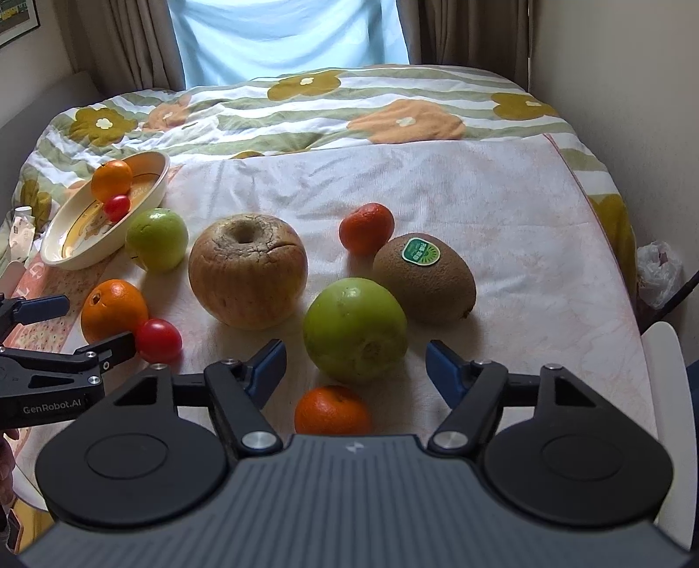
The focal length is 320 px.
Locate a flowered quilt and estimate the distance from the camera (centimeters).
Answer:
(306, 109), 86.1 centimeters

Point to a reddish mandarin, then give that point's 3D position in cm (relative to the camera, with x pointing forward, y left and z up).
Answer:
(367, 227), at (21.3, -1.0, 2.7)

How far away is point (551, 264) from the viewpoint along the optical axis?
0.204 meters

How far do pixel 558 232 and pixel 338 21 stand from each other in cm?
148.5

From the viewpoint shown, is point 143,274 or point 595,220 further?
point 143,274

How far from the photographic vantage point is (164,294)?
228 mm

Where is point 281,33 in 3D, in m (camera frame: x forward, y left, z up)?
(1.220, 0.337, 1.107)

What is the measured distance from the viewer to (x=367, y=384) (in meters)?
0.170

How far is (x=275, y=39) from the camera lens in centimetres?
124.0

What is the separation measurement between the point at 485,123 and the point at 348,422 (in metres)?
0.809

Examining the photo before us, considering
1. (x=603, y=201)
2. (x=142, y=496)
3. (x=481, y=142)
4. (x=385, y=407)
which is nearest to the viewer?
(x=142, y=496)

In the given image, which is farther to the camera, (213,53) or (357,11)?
(213,53)

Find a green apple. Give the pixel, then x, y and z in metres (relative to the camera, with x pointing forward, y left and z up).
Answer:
(356, 328), at (0.146, -0.002, -0.027)

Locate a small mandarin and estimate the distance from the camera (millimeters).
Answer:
(332, 409), 137 millimeters

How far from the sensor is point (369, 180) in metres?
0.291

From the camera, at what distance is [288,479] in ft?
0.152

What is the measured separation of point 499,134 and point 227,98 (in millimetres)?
910

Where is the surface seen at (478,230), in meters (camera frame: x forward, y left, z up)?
(0.237, -0.096, 0.030)

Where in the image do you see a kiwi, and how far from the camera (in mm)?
(426, 280), 174 mm

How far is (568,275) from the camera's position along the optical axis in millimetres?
194

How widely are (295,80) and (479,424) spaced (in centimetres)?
121.0

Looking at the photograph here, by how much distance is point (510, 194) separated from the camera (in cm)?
25.8

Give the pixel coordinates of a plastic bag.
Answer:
(660, 271)
